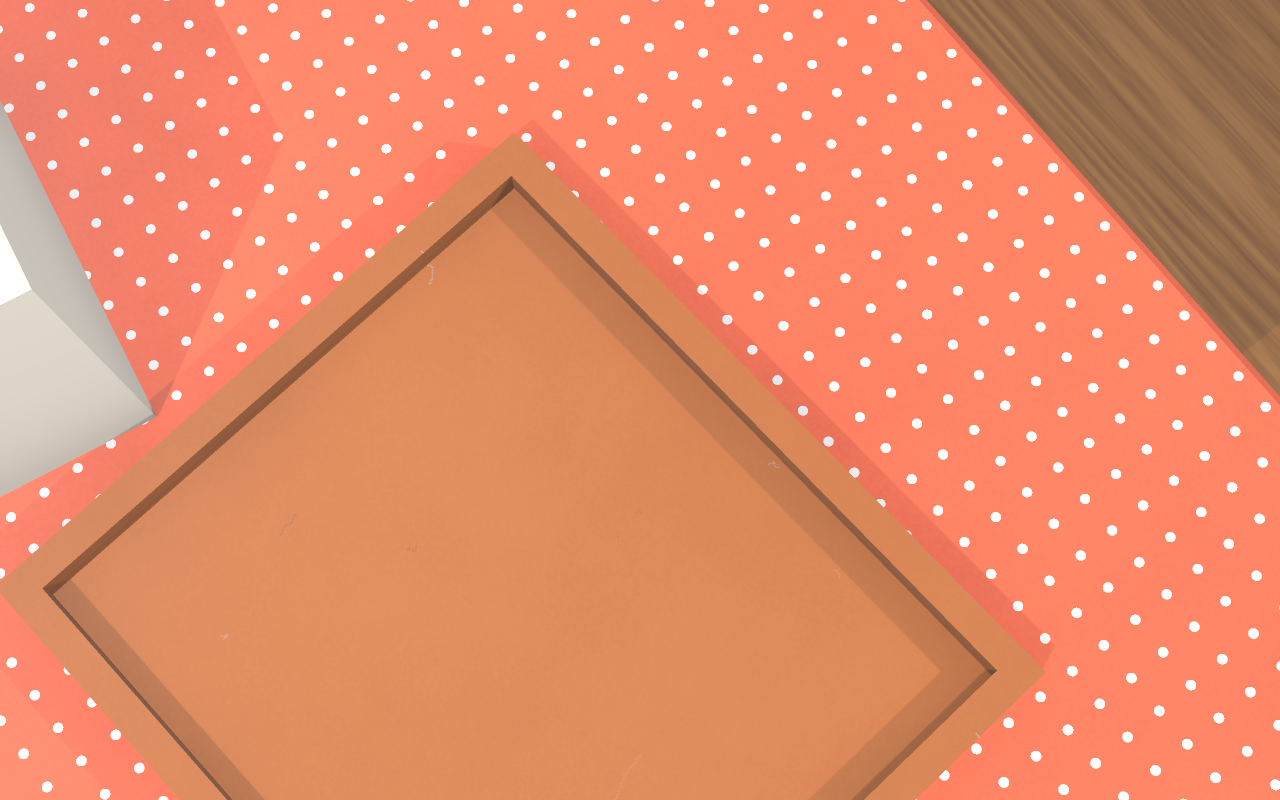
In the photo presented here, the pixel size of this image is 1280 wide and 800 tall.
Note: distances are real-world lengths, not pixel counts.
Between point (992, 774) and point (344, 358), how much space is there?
15.1cm

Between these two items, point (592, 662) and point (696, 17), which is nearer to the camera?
point (592, 662)

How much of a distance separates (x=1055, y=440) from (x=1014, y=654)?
0.047m

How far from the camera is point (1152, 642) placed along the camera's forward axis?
0.425 m

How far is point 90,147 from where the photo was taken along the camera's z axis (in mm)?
455

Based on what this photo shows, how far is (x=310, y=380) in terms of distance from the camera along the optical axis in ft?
1.438

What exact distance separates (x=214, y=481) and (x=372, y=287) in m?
0.049

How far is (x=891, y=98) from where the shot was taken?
1.489ft

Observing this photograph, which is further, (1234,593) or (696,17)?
(696,17)

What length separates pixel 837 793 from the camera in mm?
416

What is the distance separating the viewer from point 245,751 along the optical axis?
1.379 ft

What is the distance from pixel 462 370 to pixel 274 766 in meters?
0.085

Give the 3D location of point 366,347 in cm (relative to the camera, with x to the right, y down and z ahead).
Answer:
(-5.5, -1.1, 44.0)

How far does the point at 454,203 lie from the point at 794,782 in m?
0.132

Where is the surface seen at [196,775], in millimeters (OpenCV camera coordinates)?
(-83, 70, 412)

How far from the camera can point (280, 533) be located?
0.431 metres

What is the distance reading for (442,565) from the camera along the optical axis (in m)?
0.428

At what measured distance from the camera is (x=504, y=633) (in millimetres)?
425

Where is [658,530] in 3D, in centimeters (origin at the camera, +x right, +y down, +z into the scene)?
(0.4, 2.6, 42.9)

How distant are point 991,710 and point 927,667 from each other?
0.63 inches
